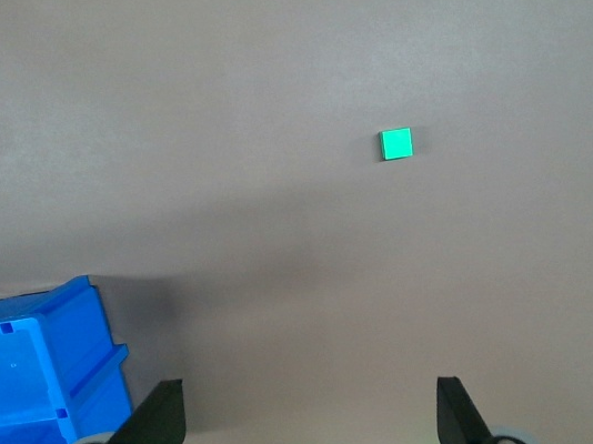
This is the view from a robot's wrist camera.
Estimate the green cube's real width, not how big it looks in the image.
37 mm
